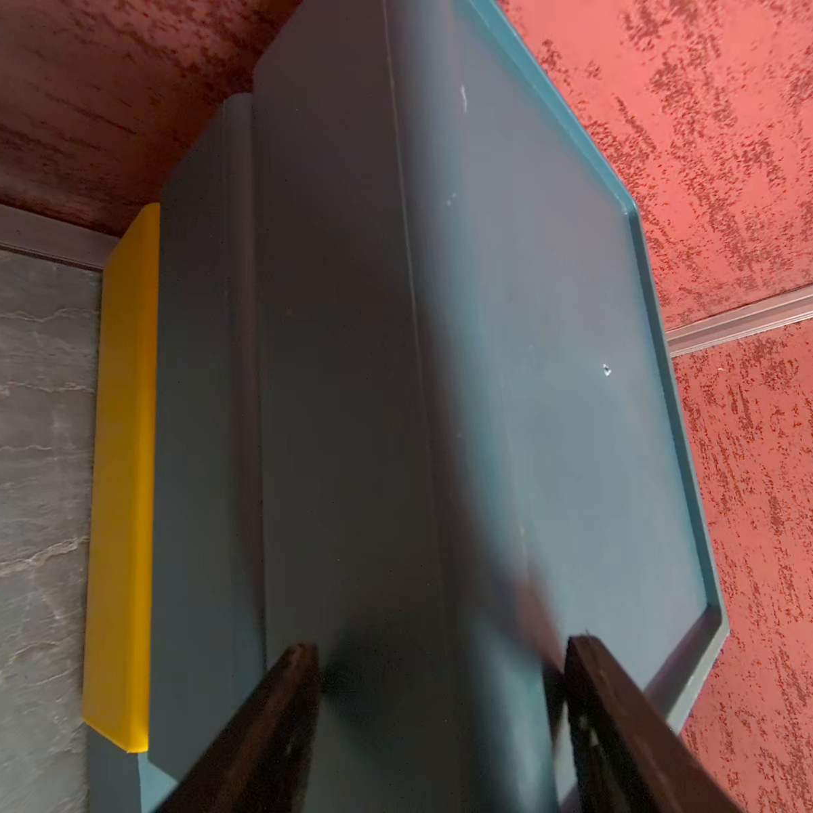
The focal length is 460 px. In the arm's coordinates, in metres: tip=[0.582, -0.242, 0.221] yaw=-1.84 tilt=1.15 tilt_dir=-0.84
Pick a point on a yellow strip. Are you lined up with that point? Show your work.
Yellow strip: at (116, 670)
Where the gripper would land if lowered vertically: (443, 661)
Gap right in the picture ≈ -0.013 m
Gap up in the picture ≈ -0.010 m
Picture right, in the arm's axes = (cos(yaw), sin(yaw)) = (cos(-1.84), sin(-1.84)) = (-0.266, -0.964)
Picture up, in the arm's axes = (-sin(yaw), cos(yaw)) = (0.964, -0.266)
Move = gap right * picture right + gap up * picture up = -0.013 * (-0.266, -0.964) + (-0.010) * (0.964, -0.266) = (-0.006, 0.015) m
Target = tip + move = (0.582, -0.242) + (-0.006, 0.015) = (0.576, -0.227) m
Length of the move = sqrt((-0.006)^2 + 0.015^2) = 0.016 m
Lined up (within 0.02 m)? 0.016 < 0.02, so yes
